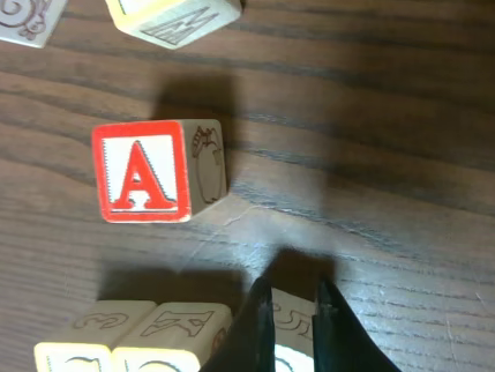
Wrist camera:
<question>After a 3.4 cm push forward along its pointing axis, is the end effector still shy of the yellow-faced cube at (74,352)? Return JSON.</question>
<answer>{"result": false}</answer>
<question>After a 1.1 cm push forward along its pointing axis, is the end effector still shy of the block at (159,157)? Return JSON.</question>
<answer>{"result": true}</answer>
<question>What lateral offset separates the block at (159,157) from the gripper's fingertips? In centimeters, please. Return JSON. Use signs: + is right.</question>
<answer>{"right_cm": -3.5}</answer>
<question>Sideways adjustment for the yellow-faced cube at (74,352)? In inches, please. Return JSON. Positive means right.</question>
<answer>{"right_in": -2.7}</answer>
